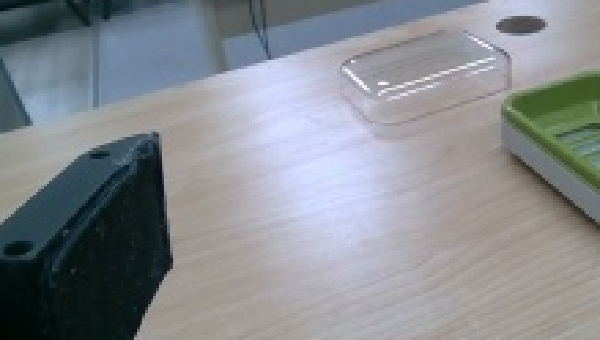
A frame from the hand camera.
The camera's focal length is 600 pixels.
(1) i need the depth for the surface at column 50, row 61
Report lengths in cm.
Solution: about 252.7 centimetres
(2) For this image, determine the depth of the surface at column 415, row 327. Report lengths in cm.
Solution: about 29.4 centimetres
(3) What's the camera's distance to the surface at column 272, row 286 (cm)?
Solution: about 33.8 centimetres
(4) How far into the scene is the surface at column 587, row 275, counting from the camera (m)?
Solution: about 0.296 metres
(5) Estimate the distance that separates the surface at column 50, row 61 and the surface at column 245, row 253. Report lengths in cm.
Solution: about 243.0 centimetres
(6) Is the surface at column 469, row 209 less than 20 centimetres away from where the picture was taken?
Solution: no
